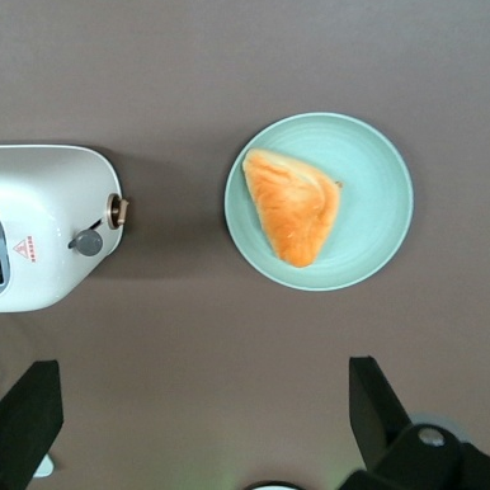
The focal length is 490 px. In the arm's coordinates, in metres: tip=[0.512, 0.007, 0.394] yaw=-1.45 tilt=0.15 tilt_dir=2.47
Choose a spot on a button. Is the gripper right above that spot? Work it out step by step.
Button: at (88, 241)
Going straight down, the gripper lands at: (270, 155)
Error right in the picture ≈ -0.153 m
Error up in the picture ≈ -0.056 m
Picture right, in the arm's axes = (cos(yaw), sin(yaw)) = (cos(-1.45), sin(-1.45)) = (0.121, -0.993)
Picture up, in the arm's axes = (-sin(yaw), cos(yaw)) = (0.993, 0.121)
Move = error right * picture right + error up * picture up = -0.153 * (0.121, -0.993) + (-0.056) * (0.993, 0.121) = (-0.074, 0.145) m
Goal = tip + move = (0.512, 0.007) + (-0.074, 0.145) = (0.438, 0.152) m
Distance to move = sqrt((-0.074)^2 + 0.145^2) = 0.163 m
Lined up (within 0.02 m)? 0.163 >= 0.02, so no
